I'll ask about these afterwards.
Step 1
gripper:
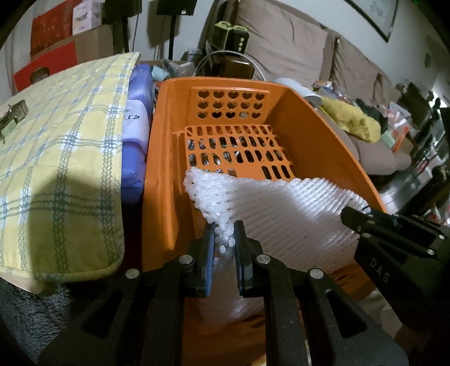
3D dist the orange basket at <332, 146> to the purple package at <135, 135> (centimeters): 23
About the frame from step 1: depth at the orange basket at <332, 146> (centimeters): 20
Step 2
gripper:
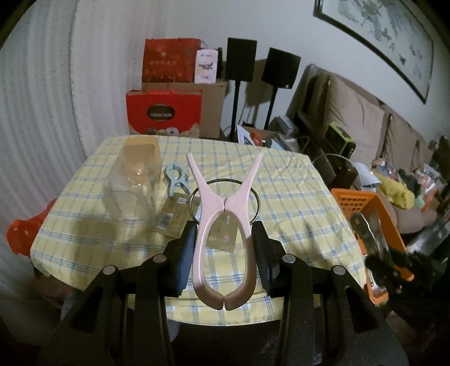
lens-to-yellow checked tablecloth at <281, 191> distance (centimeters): 34
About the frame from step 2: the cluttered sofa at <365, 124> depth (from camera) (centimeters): 78
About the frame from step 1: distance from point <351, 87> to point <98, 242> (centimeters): 132
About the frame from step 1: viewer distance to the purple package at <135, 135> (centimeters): 12
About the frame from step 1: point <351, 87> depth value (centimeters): 78
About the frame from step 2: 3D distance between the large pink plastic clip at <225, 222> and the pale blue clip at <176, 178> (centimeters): 13
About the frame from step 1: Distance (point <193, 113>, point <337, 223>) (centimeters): 27
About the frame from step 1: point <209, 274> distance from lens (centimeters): 7
